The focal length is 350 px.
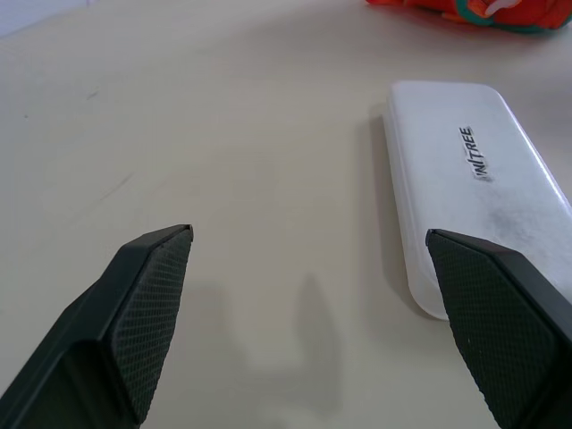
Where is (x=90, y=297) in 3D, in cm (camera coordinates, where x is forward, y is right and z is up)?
(6.3, -3.5, -1.5)

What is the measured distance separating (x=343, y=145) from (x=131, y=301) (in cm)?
19.1

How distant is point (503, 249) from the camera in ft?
0.249

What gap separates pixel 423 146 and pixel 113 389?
180 millimetres

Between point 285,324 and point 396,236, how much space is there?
0.075 m

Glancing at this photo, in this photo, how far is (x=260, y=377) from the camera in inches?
5.44

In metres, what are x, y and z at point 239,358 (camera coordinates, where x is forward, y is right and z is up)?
(0.142, -0.019, -0.058)

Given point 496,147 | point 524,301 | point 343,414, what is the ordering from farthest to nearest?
point 496,147
point 343,414
point 524,301

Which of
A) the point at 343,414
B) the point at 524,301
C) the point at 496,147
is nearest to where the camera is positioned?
the point at 524,301

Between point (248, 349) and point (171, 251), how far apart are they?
0.077 meters

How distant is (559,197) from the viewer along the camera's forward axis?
0.535 ft

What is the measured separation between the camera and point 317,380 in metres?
0.138

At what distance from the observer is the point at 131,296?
64 millimetres

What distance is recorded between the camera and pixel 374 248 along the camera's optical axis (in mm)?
178

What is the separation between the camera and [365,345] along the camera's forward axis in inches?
5.76

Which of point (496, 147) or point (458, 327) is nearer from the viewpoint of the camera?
point (458, 327)

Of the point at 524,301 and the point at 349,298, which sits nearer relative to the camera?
the point at 524,301

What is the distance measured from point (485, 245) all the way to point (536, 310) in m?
0.023

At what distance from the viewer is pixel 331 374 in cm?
14.0

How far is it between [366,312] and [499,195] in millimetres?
84

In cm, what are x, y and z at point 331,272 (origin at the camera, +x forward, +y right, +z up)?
(17.0, 2.2, -2.7)

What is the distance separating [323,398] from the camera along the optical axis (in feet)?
0.439
